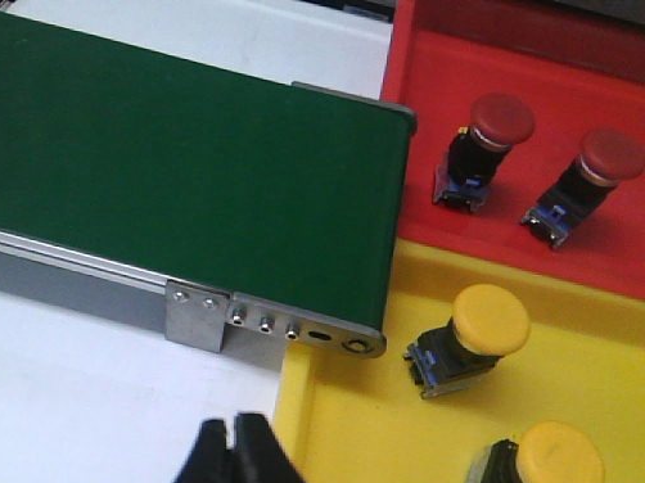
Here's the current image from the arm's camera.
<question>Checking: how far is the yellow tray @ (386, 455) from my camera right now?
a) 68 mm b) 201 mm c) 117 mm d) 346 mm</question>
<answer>d</answer>
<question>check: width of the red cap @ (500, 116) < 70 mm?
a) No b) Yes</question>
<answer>b</answer>
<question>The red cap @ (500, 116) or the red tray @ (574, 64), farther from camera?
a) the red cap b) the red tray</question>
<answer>b</answer>
